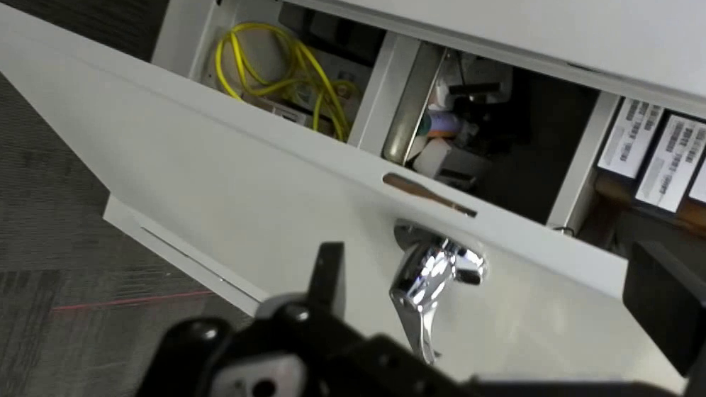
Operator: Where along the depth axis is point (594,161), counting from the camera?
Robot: Approximately 590 mm.
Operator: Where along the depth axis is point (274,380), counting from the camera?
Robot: Approximately 114 mm.
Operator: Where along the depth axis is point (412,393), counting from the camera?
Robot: Approximately 83 mm.
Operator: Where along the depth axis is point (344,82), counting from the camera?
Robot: Approximately 934 mm.
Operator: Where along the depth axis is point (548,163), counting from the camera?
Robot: Approximately 935 mm.
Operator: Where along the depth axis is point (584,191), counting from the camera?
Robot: Approximately 609 mm.
